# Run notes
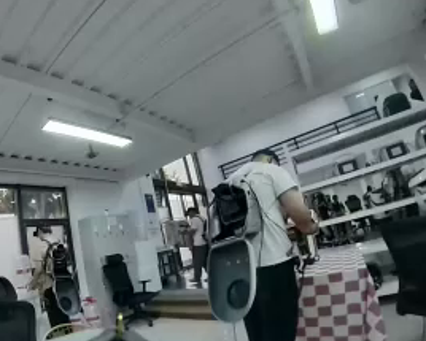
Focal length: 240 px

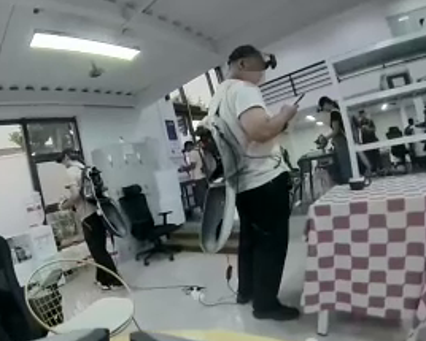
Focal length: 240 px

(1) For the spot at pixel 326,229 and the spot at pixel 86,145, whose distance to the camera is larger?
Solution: The spot at pixel 86,145.
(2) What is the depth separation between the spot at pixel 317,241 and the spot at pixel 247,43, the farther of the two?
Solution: 2.43 metres.
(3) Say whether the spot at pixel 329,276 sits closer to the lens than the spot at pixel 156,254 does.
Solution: Yes.
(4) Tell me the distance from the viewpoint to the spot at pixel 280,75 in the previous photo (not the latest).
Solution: 3.67 metres.
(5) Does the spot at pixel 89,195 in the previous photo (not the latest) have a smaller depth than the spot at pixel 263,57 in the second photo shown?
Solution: No.
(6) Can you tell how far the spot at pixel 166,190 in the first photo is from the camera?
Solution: 6.32 metres.
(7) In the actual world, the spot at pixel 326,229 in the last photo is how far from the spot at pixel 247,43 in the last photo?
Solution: 3.30 metres.
